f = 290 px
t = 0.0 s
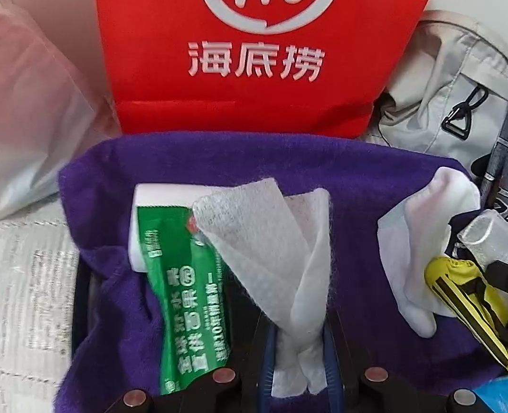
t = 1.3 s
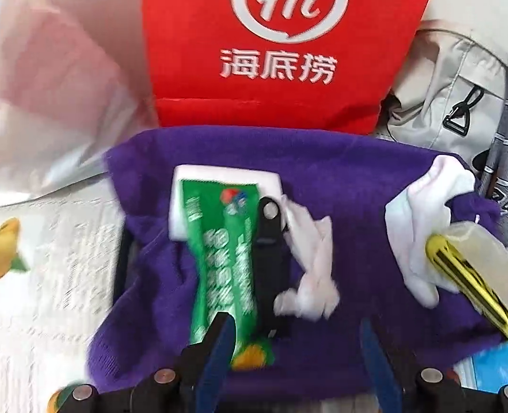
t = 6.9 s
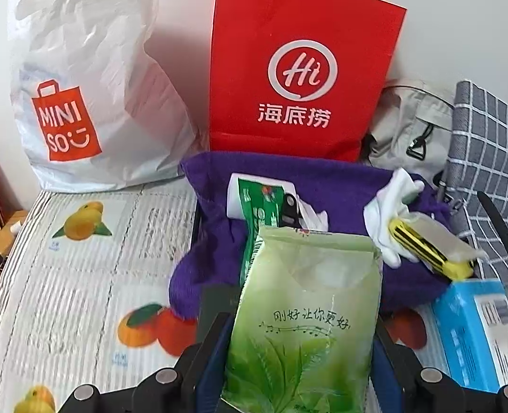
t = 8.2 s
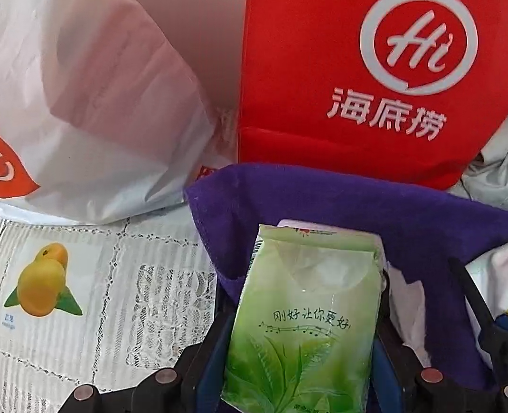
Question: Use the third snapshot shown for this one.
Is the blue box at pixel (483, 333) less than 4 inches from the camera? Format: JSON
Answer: {"answer": false}

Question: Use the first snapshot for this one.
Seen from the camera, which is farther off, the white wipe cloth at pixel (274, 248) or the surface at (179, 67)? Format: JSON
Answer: {"answer": "surface at (179, 67)"}

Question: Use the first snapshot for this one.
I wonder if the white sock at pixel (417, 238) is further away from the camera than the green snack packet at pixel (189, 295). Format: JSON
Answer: {"answer": true}

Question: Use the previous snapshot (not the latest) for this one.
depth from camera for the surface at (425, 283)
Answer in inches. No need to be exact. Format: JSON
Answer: {"answer_in": 11}

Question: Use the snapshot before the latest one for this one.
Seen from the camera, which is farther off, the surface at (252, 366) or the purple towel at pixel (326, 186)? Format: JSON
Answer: {"answer": "purple towel at pixel (326, 186)"}

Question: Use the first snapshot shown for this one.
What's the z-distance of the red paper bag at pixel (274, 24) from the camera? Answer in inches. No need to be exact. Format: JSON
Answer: {"answer_in": 7}

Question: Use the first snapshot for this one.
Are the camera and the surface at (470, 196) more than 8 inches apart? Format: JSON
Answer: {"answer": false}

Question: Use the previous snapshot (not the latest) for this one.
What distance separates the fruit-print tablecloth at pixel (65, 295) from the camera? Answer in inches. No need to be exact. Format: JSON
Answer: {"answer_in": 10}

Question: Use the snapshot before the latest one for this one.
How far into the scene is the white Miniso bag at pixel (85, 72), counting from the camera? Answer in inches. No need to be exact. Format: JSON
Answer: {"answer_in": 9}

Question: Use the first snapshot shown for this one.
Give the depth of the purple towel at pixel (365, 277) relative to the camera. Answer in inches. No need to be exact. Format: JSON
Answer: {"answer_in": 8}

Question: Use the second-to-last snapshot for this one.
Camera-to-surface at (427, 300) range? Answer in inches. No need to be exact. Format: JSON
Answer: {"answer_in": 11}

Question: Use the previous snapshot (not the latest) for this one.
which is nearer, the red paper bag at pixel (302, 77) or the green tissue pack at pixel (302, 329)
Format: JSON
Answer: {"answer": "green tissue pack"}

